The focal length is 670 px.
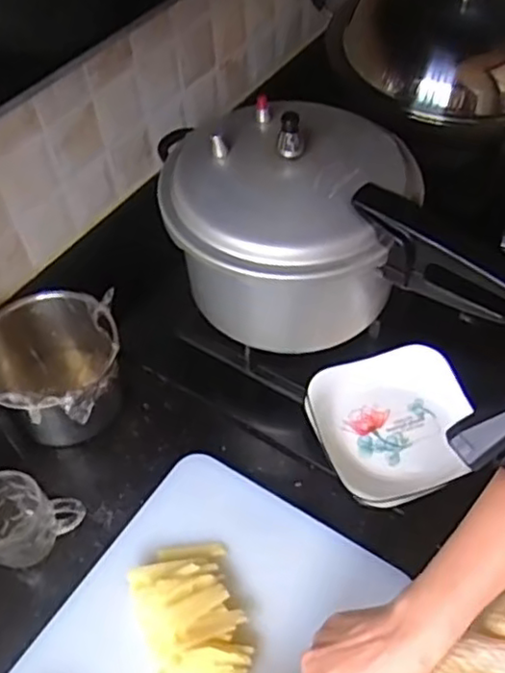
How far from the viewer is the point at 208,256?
0.639 meters

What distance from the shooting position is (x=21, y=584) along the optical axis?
27.90 inches

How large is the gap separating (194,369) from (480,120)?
0.532 meters

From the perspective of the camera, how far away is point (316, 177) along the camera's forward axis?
0.653 metres

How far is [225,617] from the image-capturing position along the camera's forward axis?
63.1 cm

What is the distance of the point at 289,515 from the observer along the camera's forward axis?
0.715m

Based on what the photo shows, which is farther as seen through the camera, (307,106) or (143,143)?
(143,143)

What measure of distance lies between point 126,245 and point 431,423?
54.1 centimetres

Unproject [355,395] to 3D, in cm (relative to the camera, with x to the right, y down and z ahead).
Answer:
(12.0, 6.9, 76.7)

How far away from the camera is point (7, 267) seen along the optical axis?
781 millimetres

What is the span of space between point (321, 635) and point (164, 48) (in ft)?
2.245

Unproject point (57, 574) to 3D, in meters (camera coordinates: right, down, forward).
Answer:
(-0.206, 0.252, 0.716)

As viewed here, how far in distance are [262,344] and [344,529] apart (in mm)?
218

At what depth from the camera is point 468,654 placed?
472 millimetres

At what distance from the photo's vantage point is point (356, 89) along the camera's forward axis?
0.958 m

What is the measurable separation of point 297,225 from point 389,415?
0.265 m

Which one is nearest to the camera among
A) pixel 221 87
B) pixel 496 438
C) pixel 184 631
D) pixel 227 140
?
pixel 496 438

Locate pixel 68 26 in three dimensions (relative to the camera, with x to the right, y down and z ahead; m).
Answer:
(-0.206, -0.349, 0.771)

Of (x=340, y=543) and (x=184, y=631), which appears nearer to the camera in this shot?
(x=184, y=631)

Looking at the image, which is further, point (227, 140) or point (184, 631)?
point (227, 140)

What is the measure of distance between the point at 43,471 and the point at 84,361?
0.159 m

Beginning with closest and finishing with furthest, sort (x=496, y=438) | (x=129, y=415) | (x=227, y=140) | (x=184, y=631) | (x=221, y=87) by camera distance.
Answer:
1. (x=496, y=438)
2. (x=184, y=631)
3. (x=227, y=140)
4. (x=129, y=415)
5. (x=221, y=87)

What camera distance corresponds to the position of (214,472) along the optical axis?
745 millimetres
